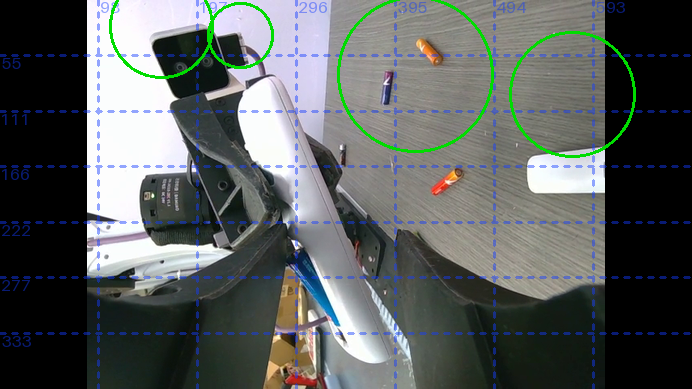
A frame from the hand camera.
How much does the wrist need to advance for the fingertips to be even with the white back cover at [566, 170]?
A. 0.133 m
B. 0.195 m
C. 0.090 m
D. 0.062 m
D.
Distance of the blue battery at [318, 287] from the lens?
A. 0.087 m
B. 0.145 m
B.
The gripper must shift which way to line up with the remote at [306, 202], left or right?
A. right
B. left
B.
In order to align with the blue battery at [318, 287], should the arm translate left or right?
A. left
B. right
A.
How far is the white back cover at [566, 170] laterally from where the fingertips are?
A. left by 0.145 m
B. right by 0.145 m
B.
